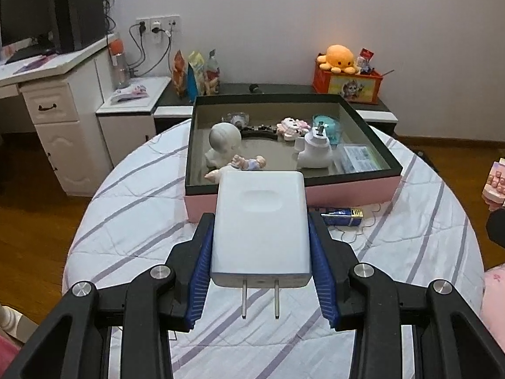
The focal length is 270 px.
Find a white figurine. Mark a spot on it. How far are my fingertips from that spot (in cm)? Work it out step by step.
Where the fingertips would meet: at (258, 220), depth ~ 13.1 cm
White figurine: at (225, 137), depth ~ 35.5 cm
Ahead = object depth - fingertip depth = 35.5 - 13.1 = 22.4 cm
Right of the fingertips ~ -4.4 cm
Down from the fingertips ~ -5.1 cm
Distance = sqrt(ahead**2 + right**2 + down**2) = sqrt(22.4**2 + (-4.4)**2 + (-5.1)**2) = 23.4 cm
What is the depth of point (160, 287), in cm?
7.0
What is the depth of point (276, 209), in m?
0.11
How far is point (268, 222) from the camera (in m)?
0.10
